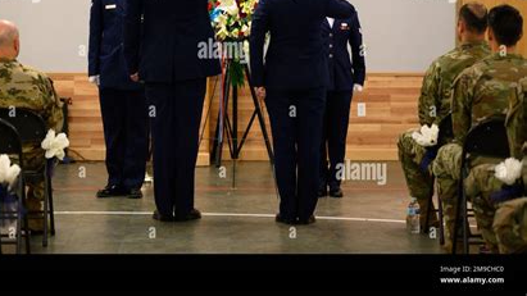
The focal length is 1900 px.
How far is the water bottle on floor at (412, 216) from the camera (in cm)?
1176.6
